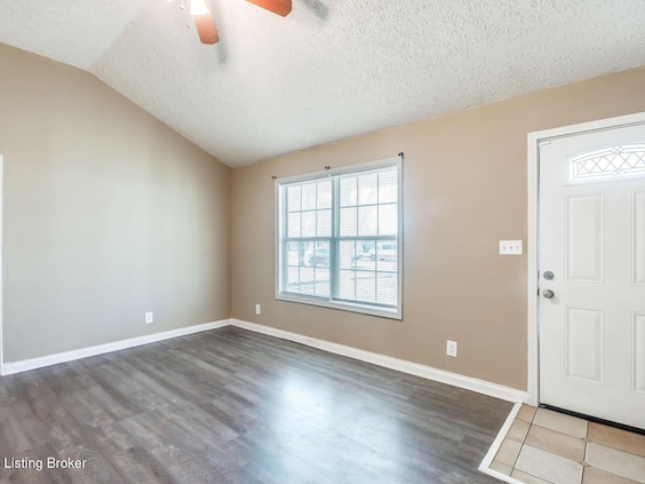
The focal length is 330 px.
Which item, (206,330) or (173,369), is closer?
(173,369)

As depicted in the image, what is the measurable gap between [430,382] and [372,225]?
1.61 metres

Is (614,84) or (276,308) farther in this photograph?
(276,308)

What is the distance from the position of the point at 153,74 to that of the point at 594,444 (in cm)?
478

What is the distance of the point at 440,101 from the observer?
9.32 ft

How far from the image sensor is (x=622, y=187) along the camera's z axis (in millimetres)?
2220

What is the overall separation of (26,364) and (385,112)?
4277 millimetres

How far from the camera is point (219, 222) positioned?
4.95 metres

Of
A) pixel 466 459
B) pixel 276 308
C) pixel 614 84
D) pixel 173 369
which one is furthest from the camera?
pixel 276 308

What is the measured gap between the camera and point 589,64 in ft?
7.30

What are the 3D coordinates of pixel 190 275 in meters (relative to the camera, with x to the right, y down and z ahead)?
(-1.83, 0.46, 4.59)

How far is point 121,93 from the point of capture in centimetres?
389

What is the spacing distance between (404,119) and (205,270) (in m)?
3.35

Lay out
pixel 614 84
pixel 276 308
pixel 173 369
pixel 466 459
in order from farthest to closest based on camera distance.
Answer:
pixel 276 308 → pixel 173 369 → pixel 614 84 → pixel 466 459

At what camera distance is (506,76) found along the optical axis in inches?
97.0

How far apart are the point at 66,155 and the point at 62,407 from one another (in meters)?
2.52

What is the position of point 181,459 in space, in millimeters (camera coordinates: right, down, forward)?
(-816, 1256, 1918)

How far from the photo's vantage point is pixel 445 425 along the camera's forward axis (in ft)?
7.46

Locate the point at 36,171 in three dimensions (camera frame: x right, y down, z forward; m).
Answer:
(-2.88, -0.71, 3.33)

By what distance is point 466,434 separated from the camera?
217cm

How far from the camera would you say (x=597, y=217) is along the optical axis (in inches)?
91.1

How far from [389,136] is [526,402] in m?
2.61
